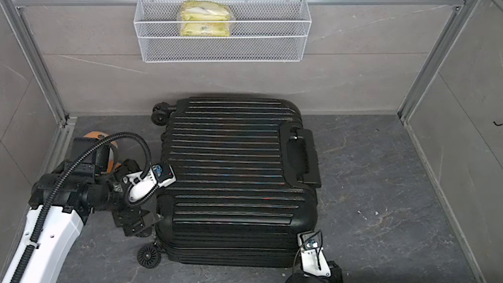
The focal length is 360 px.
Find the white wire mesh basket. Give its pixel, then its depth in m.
(187, 29), 0.881 m
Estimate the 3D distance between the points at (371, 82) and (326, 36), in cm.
25.0
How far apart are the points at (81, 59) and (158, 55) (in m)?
0.30
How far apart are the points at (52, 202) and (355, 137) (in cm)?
97.3
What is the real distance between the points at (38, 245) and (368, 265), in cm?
77.6
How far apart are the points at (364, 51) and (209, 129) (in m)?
0.54
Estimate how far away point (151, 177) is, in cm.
64.4
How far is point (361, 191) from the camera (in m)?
1.04
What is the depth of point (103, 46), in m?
1.06
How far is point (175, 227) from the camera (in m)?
0.75
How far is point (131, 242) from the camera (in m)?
0.95
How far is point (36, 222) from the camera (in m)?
0.47
